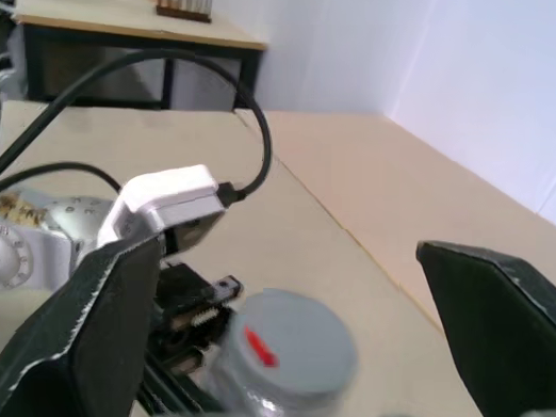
> So which is further, the point at (x=480, y=285) or the point at (x=376, y=265)?
The point at (x=376, y=265)
> Which is at less depth: the point at (x=396, y=298) or the point at (x=530, y=365)?
The point at (x=530, y=365)
> camera to the point at (x=472, y=326) distance pls
8.3 centimeters
> Tell me the distance from the viewpoint to the point at (x=477, y=363).
8.2 centimeters
> Depth estimate for the point at (x=432, y=59), please.
87.2 centimeters
> Tell me the distance between the point at (x=530, y=365) and the point at (x=472, y=326).
1.5 centimeters
> Give me the direct distance from the point at (x=432, y=59) to the point at (x=376, y=265).
57.5 centimeters
